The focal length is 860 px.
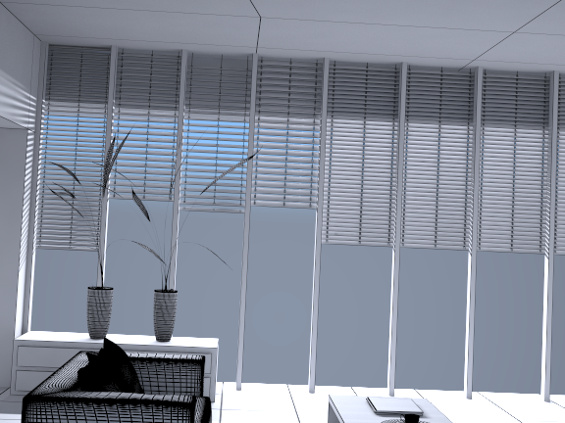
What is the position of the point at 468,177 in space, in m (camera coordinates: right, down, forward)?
(1.74, -0.32, 8.11)

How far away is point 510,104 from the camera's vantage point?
8135 mm

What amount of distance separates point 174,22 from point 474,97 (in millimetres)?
2979

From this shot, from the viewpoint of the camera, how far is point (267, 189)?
7996 millimetres

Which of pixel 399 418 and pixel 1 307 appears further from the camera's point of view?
pixel 1 307

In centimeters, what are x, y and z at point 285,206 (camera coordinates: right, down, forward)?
(3, -5, 798)

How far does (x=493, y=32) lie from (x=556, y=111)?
5.63ft

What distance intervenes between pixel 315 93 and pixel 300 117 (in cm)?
26

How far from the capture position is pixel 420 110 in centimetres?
806

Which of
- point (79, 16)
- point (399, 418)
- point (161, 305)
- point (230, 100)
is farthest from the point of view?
point (230, 100)

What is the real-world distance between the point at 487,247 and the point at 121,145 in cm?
348

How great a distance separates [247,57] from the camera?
26.5 feet

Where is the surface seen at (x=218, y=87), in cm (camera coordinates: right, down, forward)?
(-60, -115, 797)

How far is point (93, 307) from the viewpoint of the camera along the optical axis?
7.36 m

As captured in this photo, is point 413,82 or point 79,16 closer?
point 79,16

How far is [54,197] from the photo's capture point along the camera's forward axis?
25.8 feet

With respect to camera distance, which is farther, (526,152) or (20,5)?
(526,152)

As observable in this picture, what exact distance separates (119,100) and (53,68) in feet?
2.48

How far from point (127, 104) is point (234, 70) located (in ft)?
3.51

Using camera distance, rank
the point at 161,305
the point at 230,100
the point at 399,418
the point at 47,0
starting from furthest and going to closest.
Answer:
1. the point at 230,100
2. the point at 161,305
3. the point at 47,0
4. the point at 399,418

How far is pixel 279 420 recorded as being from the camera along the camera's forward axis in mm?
6675

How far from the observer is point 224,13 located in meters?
6.41

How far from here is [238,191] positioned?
7.97 metres
